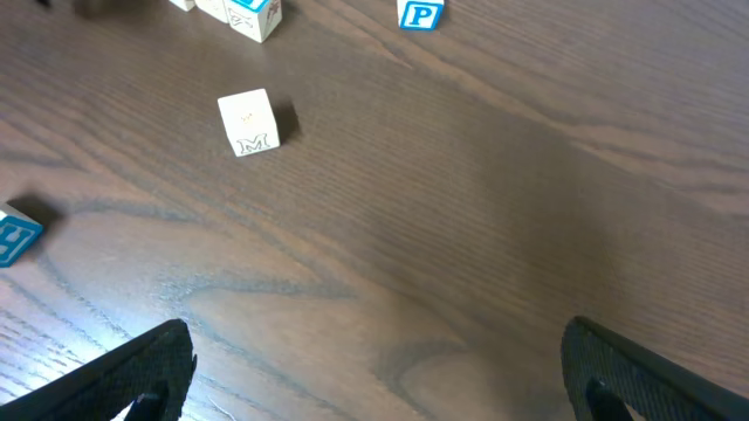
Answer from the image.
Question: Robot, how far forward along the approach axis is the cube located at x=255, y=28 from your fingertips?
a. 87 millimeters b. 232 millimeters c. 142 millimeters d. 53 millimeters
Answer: b

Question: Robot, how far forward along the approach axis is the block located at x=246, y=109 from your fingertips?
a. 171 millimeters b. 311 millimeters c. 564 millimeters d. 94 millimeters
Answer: a

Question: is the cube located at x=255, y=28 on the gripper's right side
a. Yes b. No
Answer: b

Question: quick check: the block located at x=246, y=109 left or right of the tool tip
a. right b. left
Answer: b

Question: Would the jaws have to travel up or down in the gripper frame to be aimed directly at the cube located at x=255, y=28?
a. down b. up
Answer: b

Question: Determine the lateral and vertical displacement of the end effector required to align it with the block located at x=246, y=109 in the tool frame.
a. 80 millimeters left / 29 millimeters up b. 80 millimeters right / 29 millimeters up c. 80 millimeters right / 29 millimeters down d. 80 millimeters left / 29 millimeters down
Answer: a

